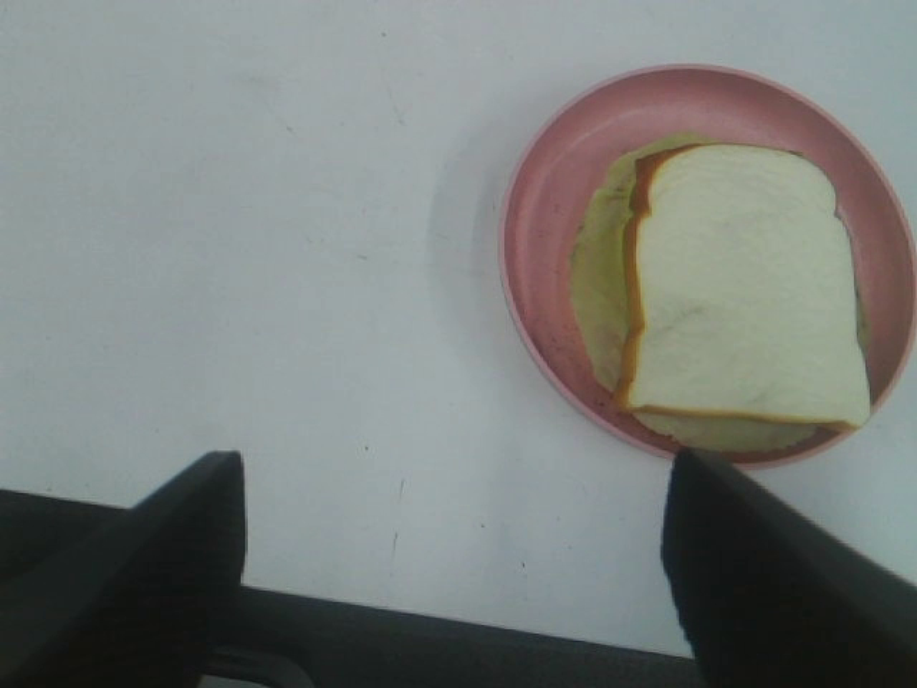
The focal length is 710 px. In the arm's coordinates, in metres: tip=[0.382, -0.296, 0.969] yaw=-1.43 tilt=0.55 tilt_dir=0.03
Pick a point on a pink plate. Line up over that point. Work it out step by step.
Pink plate: pixel (635, 108)
Where the gripper would land: (412, 467)
Offset right in the picture ~ 0.115 m
Offset up in the picture ~ 0.189 m
Picture right, in the arm's axes = (cos(yaw), sin(yaw)) = (cos(-1.43), sin(-1.43)) = (0.140, -0.990)
Picture up, in the arm's axes = (-sin(yaw), cos(yaw)) = (0.990, 0.140)
Move = offset right * picture right + offset up * picture up = 0.115 * (0.140, -0.990) + 0.189 * (0.990, 0.140) = (0.203, -0.087) m
Target = tip + move = (0.382, -0.296) + (0.203, -0.087) = (0.585, -0.383) m
Distance to move = sqrt(0.203**2 + (-0.087)**2) = 0.221 m
Already lined up (within 0.02 m)? 0.221 >= 0.02, so no
